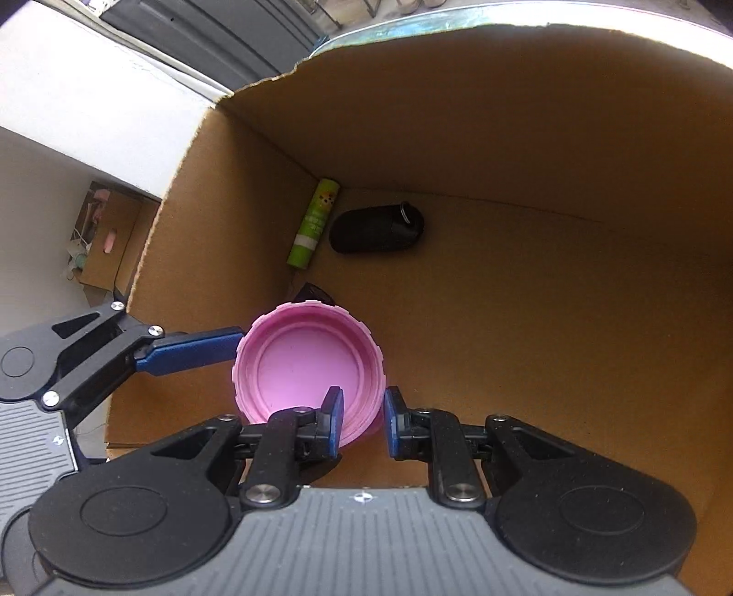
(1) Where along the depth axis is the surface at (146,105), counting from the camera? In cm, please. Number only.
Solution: 57.1
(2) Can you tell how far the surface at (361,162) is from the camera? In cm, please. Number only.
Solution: 17.8
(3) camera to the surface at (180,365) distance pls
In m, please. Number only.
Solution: 0.143
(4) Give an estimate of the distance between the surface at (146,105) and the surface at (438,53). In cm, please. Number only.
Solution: 82.6
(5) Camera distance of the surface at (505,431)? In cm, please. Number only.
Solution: 8.1
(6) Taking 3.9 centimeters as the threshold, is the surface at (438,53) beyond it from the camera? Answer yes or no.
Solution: Yes
